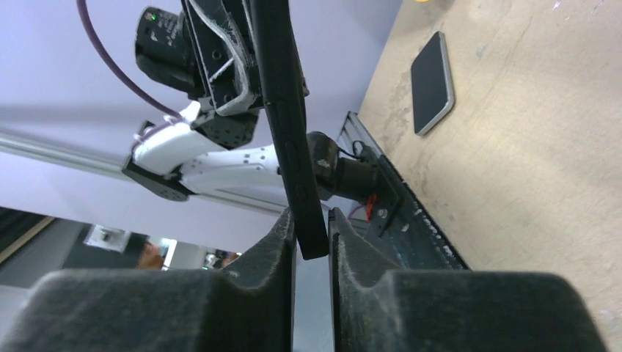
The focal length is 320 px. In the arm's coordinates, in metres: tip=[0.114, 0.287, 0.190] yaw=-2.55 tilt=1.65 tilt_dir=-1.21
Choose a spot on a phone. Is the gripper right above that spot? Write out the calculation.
Phone: at (430, 73)
Where the gripper would land: (601, 288)
Gap right in the image ≈ 0.015 m, after correcting for the viewing angle (in raw pixels, the point is left of the landing spot)
Gap up in the image ≈ 0.314 m
Image right, in the arm's axes = (cos(yaw), sin(yaw)) = (cos(-2.55), sin(-2.55)) = (-0.830, -0.558)
Image up, in the arm's axes = (-sin(yaw), cos(yaw)) = (0.558, -0.830)
Move = gap right × image right + gap up × image up = 0.015 × (-0.830, -0.558) + 0.314 × (0.558, -0.830) = (0.163, -0.269) m
Target = tip + move = (0.114, 0.287) + (0.163, -0.269) = (0.277, 0.018) m
Distance to move = √(0.163² + (-0.269)²) = 0.315 m
Lined up (within 0.02 m)? 0.315 ≥ 0.02, so no
